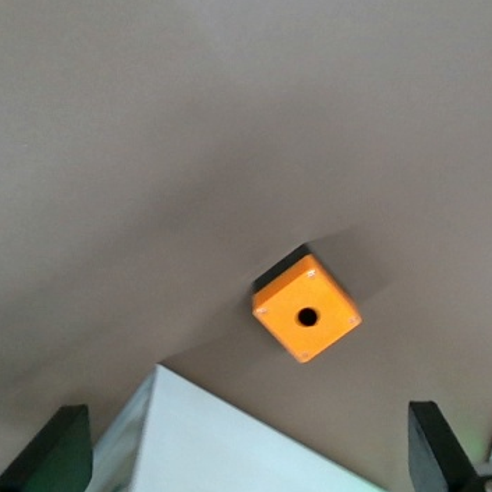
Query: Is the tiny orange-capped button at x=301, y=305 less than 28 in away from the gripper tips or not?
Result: Yes
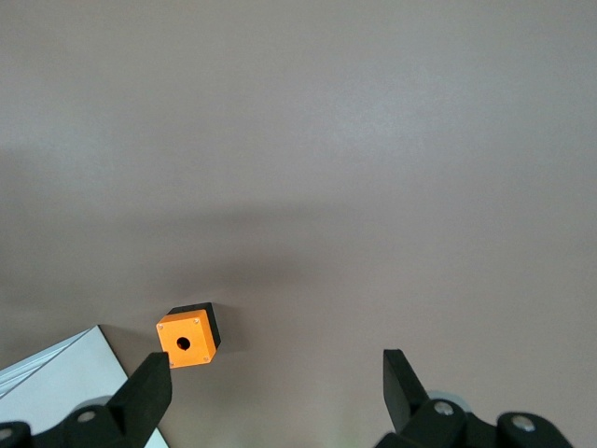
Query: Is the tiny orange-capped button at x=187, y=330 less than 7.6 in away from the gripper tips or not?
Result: No
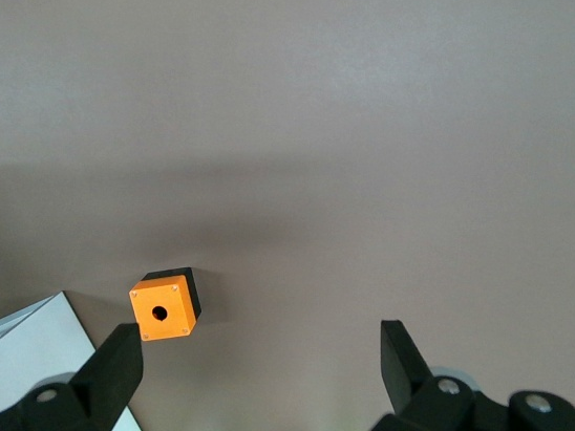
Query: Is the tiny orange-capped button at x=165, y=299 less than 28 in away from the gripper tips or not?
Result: Yes
